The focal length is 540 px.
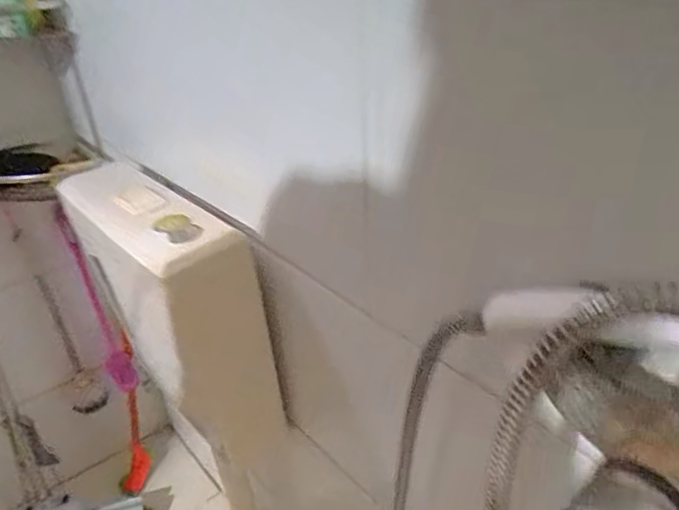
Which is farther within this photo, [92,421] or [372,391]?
[92,421]

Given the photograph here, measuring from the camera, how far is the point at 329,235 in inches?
21.38

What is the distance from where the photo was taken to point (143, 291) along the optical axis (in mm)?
612

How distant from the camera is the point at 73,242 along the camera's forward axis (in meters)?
1.096

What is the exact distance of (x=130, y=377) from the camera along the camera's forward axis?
4.013ft

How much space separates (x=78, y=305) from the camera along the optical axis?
1.152 metres

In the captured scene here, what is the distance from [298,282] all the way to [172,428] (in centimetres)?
97.1

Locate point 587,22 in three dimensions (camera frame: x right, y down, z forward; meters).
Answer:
(0.075, -0.071, 0.165)

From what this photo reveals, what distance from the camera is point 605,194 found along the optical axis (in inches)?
13.81

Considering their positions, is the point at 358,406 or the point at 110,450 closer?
the point at 358,406

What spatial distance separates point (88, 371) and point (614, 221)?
1.150 meters

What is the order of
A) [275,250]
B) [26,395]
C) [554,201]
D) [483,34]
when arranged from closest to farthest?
[483,34] < [554,201] < [275,250] < [26,395]

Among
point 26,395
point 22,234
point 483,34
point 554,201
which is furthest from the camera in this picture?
point 26,395

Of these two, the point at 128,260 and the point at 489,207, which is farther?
the point at 128,260

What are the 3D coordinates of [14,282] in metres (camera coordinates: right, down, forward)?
(-0.666, 0.057, 1.118)

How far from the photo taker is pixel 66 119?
1.016 metres

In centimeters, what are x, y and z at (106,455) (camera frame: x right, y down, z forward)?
(-52.4, 45.1, 122.0)

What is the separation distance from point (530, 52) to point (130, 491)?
1.379 m

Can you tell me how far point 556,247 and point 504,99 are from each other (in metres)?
0.188

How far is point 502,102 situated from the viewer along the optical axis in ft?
0.876

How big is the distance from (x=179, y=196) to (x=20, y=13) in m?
0.383

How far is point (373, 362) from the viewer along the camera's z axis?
23.97 inches

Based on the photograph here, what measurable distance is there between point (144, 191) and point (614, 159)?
554mm
